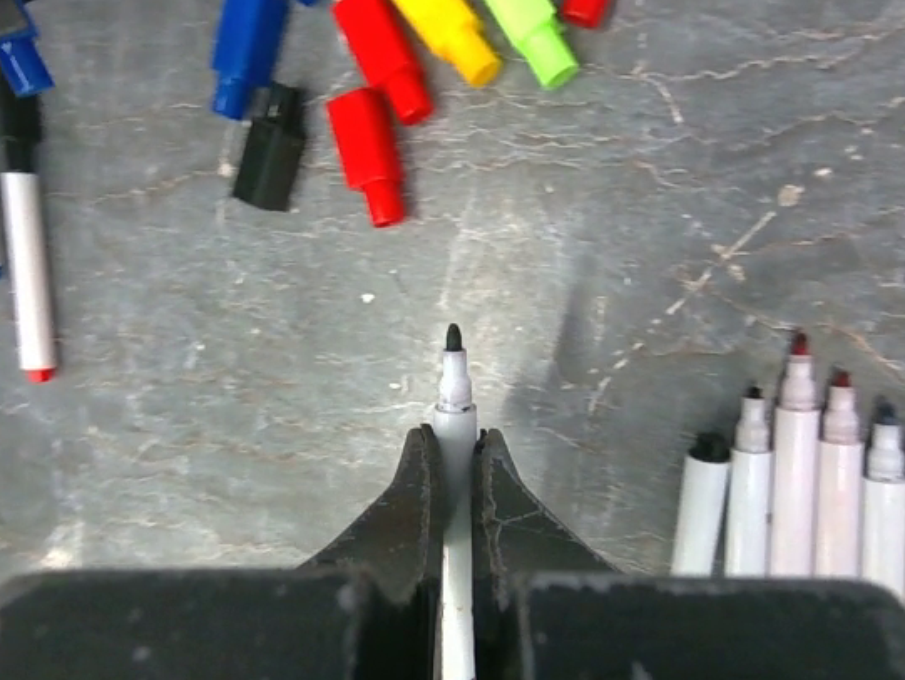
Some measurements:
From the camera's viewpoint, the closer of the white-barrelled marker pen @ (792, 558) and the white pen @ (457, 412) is the white pen.
